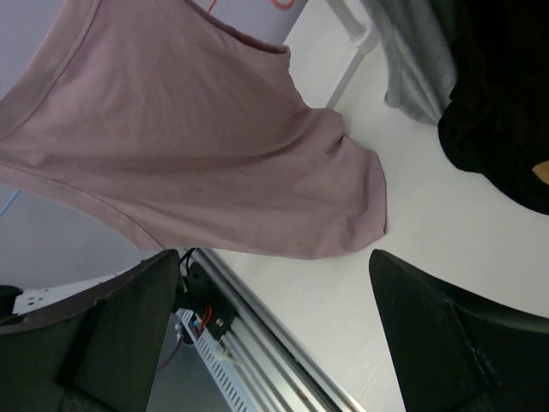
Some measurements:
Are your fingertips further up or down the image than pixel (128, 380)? The fingertips are further up in the image.
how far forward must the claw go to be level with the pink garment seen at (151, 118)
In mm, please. 207 mm ahead.
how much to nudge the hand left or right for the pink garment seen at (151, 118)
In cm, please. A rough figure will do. 12 cm to the left or so.
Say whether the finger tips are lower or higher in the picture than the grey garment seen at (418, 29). In the picture, the finger tips appear lower than the grey garment seen at (418, 29).
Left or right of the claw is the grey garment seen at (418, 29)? Right, that's it.
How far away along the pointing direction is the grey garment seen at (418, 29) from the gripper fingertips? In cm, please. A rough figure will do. That'd be 30 cm.
